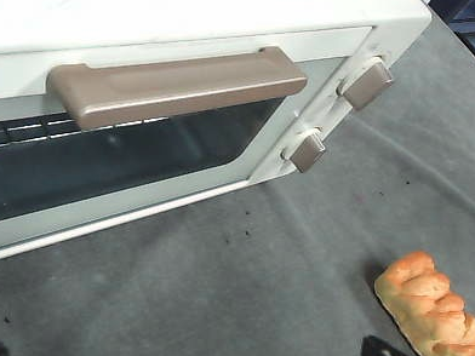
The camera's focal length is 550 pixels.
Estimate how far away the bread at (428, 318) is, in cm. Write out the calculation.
Physical size ≈ 5.7 cm
Opposite edges: (404, 336), (460, 295)
Apparent size = √((460 - 404)² + (336 - 295)²) = 69 px
Depth = focal length × physical size / apparent size = 550 × 5.7 / 69 = 45.4 cm
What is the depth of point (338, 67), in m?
0.362
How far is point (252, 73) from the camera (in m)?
0.269
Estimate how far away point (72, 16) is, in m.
0.219
